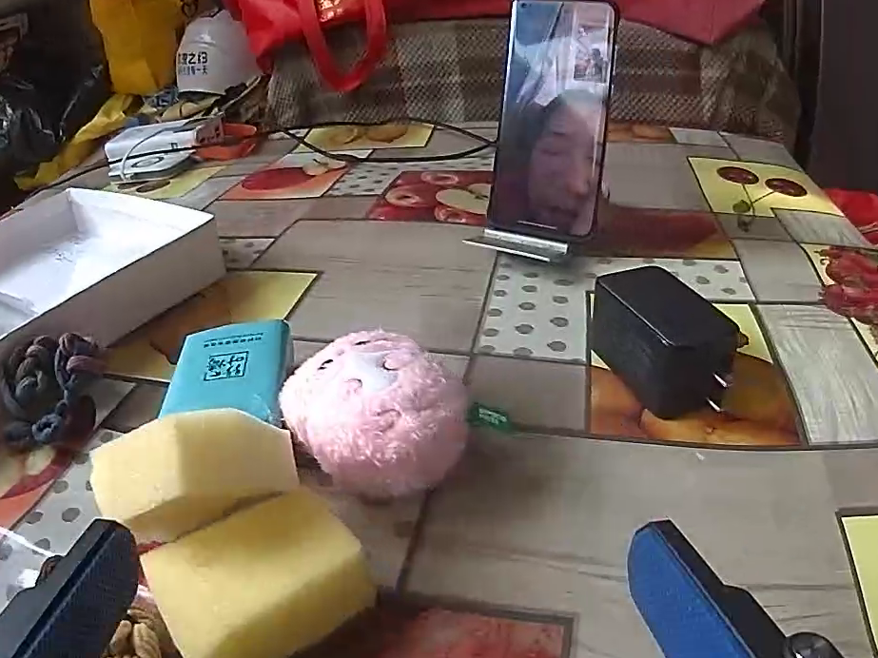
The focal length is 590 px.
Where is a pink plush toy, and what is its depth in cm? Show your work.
Position in the image: (371, 406)
Endpoints: (324, 469), (434, 359)
Size in pixels = sqrt((434 - 324)^2 + (469 - 359)^2) = 156 px
True size ≈ 5.3 cm
Distance from the camera = focal length * true size / size in pixels = 590 * 5.3 / 156 = 20.0 cm
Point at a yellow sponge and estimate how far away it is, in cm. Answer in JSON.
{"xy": [249, 590], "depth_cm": 14.2}
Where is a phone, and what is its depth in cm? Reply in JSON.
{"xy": [551, 140], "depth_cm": 33.6}
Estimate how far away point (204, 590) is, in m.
0.142
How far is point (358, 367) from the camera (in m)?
0.203
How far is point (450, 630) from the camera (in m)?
0.159
